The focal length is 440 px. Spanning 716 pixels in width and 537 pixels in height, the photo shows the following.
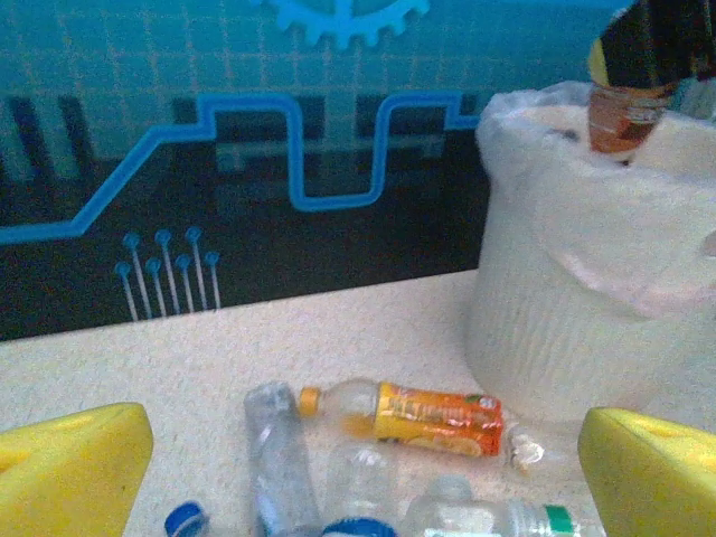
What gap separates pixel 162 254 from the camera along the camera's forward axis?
0.56 metres

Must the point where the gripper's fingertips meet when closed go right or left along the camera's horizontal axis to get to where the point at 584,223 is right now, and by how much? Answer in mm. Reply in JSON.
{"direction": "right", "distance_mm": 177}

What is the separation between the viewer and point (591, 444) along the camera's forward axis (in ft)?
0.29

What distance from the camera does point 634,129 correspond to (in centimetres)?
35.8

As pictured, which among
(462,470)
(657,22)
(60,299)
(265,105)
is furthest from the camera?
(60,299)

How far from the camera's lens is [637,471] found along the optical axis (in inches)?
2.95

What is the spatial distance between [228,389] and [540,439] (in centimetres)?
33.8

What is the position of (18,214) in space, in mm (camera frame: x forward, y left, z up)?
(482, 380, 60)

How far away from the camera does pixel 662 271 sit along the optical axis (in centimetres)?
33.2

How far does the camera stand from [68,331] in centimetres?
57.0

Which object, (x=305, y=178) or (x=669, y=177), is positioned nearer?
(x=669, y=177)

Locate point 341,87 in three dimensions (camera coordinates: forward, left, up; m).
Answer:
(0.530, 0.020, 0.220)

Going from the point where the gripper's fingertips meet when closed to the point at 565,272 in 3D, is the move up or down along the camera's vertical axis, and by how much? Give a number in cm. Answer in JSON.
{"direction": "up", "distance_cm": 3.0}

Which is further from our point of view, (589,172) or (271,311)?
(271,311)

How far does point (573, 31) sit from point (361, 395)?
55.8 cm

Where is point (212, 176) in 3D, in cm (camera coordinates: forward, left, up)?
(53.2, 17.8, 11.2)

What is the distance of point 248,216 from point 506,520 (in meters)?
0.44

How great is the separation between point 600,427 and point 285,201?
530 millimetres

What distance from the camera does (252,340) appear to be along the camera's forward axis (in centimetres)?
57.8

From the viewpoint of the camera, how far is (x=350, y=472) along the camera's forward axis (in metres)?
0.37

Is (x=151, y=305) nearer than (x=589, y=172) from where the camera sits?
No

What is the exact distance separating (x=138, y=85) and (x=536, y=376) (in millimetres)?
512

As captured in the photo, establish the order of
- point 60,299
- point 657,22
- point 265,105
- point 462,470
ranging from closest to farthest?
point 657,22, point 462,470, point 265,105, point 60,299

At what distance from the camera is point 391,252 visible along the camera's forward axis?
68.0 centimetres

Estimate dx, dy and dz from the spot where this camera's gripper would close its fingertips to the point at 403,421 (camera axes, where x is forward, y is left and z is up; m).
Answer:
(0.330, -0.043, -0.115)

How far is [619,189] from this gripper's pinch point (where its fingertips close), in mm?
305

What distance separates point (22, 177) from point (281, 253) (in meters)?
0.31
